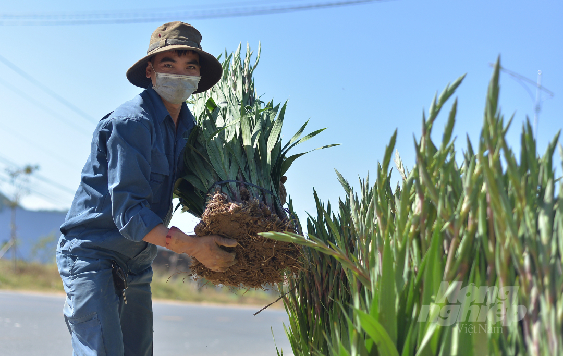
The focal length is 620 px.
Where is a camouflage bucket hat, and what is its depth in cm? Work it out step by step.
Location: (176, 42)
Edge pixels: (146, 52), (218, 61)
Span in pixels = √((218 - 146)² + (61 - 52)²) = 73 px
True span ≈ 26.6 cm
Distance from the camera = focal length × true span / span in pixels = 620 × 26.6 / 73 = 225.9 cm
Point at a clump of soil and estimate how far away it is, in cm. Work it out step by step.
Location: (249, 245)
Edge pixels: (206, 208), (282, 274)
Span in pixels = √((282 - 206)² + (274 - 208)²) = 101 px
True span ≈ 32.5 cm
Distance from the camera = focal length × true span / span in pixels = 620 × 32.5 / 101 = 199.5 cm
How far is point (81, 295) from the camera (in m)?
2.020
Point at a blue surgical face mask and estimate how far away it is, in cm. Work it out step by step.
Location: (175, 86)
Edge pixels: (155, 84), (197, 88)
Span in pixels = √((197 - 155)² + (88 - 84)²) = 42 px
True span ≈ 15.4 cm
Distance from the camera = focal length × true span / span in pixels = 620 × 15.4 / 42 = 227.3 cm
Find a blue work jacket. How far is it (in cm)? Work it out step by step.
Location: (127, 182)
Edge pixels: (97, 256), (160, 97)
Span in pixels = √((160 - 97)² + (256 - 97)²) = 171 px
True span ≈ 57.4 cm
Distance from the camera = focal length × true span / span in pixels = 620 × 57.4 / 171 = 208.1 cm
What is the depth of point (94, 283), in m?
2.019
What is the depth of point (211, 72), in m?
2.430
